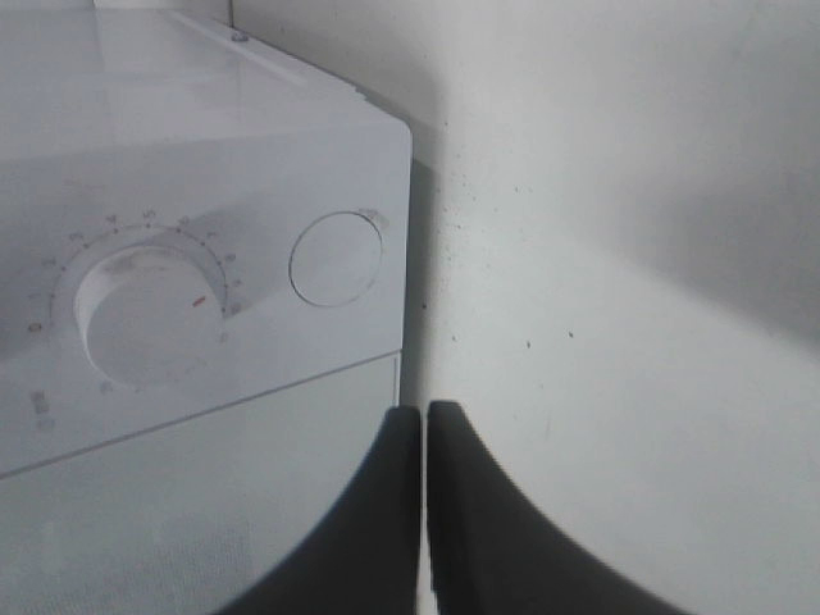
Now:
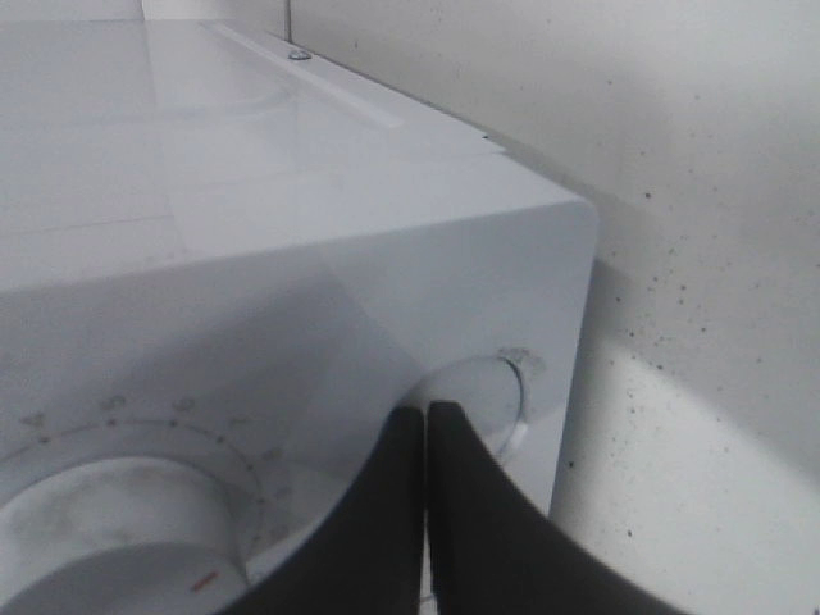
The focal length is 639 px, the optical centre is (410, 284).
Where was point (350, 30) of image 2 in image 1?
[277, 18]
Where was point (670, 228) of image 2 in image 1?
[456, 141]
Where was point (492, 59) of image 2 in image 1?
[368, 42]
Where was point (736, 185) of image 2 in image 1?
[479, 112]
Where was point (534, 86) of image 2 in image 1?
[391, 59]
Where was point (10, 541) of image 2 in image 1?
[104, 274]
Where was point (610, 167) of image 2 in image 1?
[429, 108]
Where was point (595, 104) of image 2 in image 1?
[420, 70]
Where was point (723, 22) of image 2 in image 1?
[469, 23]
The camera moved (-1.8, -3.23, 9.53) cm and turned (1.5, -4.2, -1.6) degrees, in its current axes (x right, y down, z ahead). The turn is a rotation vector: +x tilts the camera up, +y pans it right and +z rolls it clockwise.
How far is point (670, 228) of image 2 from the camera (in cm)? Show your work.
Match in image 1: (456, 141)
Lens distortion: small
With the camera's turn undone = (456, 141) rotated by (-1.5, 4.2, 1.6) degrees = (507, 159)
Shift in x = 507 - 670 = -163 px
Pixels from centre = 507 - 410 = 97 px
Depth = (focal length * move right - pixels from centre * move ahead) / shift = (639 * (-1.8) - 97 * 9.53) / (-163) = (-1150.2 - 924.41) / (-163) = -2074.61 / (-163) = 12.7 cm
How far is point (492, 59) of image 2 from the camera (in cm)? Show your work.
Match in image 1: (368, 42)
Lens distortion: small
With the camera's turn undone = (368, 42) rotated by (-1.5, 4.2, 1.6) degrees = (422, 61)
Shift in x = 422 - 492 = -70 px
Pixels from centre = 422 - 410 = 12 px
Depth = (focal length * move right - pixels from centre * move ahead) / shift = (639 * (-1.8) - 12 * 9.53) / (-70) = (-1150.2 - 114.36) / (-70) = -1264.56 / (-70) = 18.1 cm
